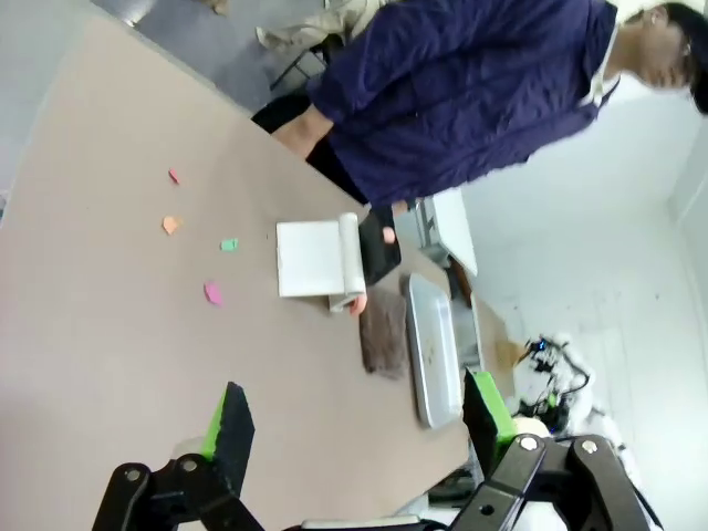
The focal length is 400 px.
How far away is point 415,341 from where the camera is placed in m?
0.86

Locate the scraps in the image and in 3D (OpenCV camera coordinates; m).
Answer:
[214,293], at (-0.158, 0.008, 0.408)

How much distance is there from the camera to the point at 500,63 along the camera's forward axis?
2.051 feet

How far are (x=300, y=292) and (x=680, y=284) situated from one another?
12.694ft

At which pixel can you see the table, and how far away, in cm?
(89, 354), 26.5 cm

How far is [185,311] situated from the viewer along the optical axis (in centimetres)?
36.8

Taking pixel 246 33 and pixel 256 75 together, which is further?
pixel 256 75

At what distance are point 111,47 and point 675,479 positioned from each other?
14.537 ft

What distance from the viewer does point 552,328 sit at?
3.54m

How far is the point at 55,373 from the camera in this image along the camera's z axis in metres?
0.23

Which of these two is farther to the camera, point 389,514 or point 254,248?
point 389,514

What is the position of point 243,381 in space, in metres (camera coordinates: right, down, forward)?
(-0.129, 0.104, 0.417)

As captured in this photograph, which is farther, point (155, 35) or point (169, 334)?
point (155, 35)

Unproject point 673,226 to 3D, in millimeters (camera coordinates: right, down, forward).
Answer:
(2986, -575, 2984)

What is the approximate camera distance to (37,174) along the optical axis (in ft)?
0.80

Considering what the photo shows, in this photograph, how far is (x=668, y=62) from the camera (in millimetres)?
514

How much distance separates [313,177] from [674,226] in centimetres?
388.4

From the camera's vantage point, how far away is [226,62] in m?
1.72

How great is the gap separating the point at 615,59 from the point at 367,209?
2.090ft
